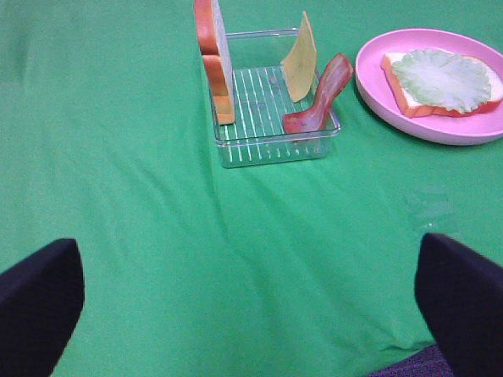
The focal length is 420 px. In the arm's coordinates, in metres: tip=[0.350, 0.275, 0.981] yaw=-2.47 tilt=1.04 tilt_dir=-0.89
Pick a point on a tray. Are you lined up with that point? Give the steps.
Tray: pixel (257, 140)
Where the gripper would land if lowered vertically: below the picture
Error right in the picture ≈ 0.012 m
Error up in the picture ≈ 0.236 m
Picture right, in the arm's axes = (cos(yaw), sin(yaw)) = (cos(-2.47), sin(-2.47)) = (-0.783, -0.622)
Picture up, in the arm's axes = (-sin(yaw), cos(yaw)) = (0.622, -0.783)
Move = error right × picture right + error up × picture up = 0.012 × (-0.783, -0.622) + 0.236 × (0.622, -0.783) = (0.137, -0.192) m
Goal = tip + move = (0.350, 0.275) + (0.137, -0.192) = (0.487, 0.083) m
Distance to move = √(0.137² + (-0.192)²) = 0.236 m
Lined up (within 0.02 m)? 0.236 ≥ 0.02, so no
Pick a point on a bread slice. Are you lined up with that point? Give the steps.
Bread slice: pixel (411, 108)
Where the gripper would land if lowered vertically: below the picture
Error right in the picture ≈ 0.196 m
Error up in the picture ≈ 0.303 m
Picture right, in the arm's axes = (cos(yaw), sin(yaw)) = (cos(-2.47), sin(-2.47)) = (-0.783, -0.622)
Picture up, in the arm's axes = (-sin(yaw), cos(yaw)) = (0.622, -0.783)
Move = error right × picture right + error up × picture up = 0.196 × (-0.783, -0.622) + 0.303 × (0.622, -0.783) = (0.035, -0.359) m
Goal = tip + move = (0.350, 0.275) + (0.035, -0.359) = (0.385, -0.084) m
Distance to move = √(0.035² + (-0.359)²) = 0.361 m
Lined up (within 0.02 m)? 0.361 ≥ 0.02, so no
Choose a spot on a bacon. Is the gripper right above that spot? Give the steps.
Bacon: pixel (338, 74)
Where the gripper would land if lowered vertically: below the picture
Error right in the picture ≈ 0.098 m
Error up in the picture ≈ 0.297 m
Picture right, in the arm's axes = (cos(yaw), sin(yaw)) = (cos(-2.47), sin(-2.47)) = (-0.783, -0.622)
Picture up, in the arm's axes = (-sin(yaw), cos(yaw)) = (0.622, -0.783)
Move = error right × picture right + error up × picture up = 0.098 × (-0.783, -0.622) + 0.297 × (0.622, -0.783) = (0.108, -0.294) m
Goal = tip + move = (0.350, 0.275) + (0.108, -0.294) = (0.458, -0.019) m
Distance to move = √(0.108² + (-0.294)²) = 0.313 m
Lined up (within 0.02 m)? 0.313 ≥ 0.02, so no
